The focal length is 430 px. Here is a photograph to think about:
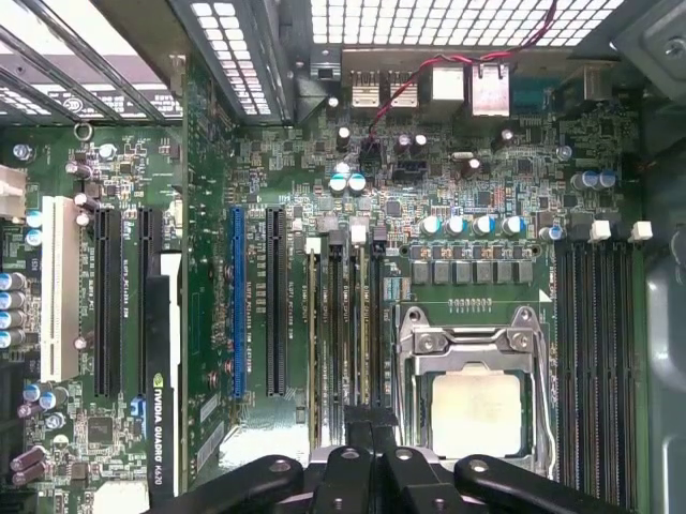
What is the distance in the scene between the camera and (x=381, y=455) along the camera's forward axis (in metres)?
0.120

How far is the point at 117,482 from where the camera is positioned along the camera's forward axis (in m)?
0.202

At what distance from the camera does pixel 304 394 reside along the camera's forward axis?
0.682 ft

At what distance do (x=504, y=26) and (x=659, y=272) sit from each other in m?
0.144

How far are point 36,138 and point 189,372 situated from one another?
0.514 ft

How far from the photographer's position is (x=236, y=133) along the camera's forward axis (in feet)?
0.682

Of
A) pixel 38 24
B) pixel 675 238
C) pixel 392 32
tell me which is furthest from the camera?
pixel 675 238

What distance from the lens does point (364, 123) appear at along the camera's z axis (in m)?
0.211

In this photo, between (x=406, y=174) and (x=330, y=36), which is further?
(x=406, y=174)

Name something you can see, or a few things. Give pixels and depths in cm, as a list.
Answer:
- processor socket (472, 403): 20.3 cm

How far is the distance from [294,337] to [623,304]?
0.164 m

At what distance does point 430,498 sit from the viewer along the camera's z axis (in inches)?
3.47

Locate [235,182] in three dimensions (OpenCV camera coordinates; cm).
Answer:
(-5.3, -4.0, 21.1)

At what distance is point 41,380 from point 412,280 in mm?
185

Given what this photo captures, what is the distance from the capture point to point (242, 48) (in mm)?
139

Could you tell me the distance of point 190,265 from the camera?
142 mm

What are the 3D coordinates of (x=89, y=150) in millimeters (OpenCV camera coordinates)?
(-125, -56, 209)

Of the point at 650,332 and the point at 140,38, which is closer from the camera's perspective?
the point at 140,38
